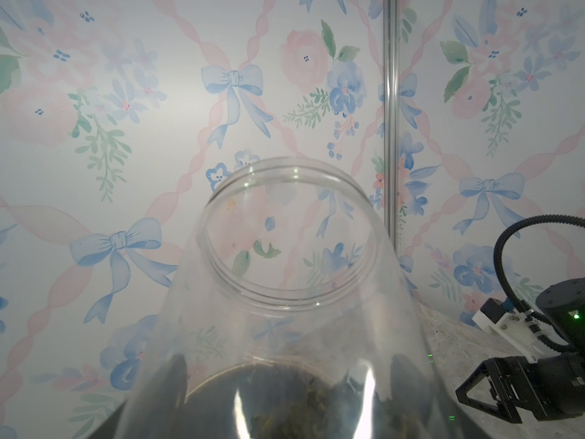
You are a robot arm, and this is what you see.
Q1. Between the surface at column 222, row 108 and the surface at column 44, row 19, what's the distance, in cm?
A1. 28.1 cm

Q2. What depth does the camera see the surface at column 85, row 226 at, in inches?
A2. 17.1 in

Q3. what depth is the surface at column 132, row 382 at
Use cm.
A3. 50.1 cm

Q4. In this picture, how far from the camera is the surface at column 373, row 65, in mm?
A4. 771 mm

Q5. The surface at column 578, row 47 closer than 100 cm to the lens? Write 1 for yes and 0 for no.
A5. 1

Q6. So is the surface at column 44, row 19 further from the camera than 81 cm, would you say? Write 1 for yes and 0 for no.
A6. 0

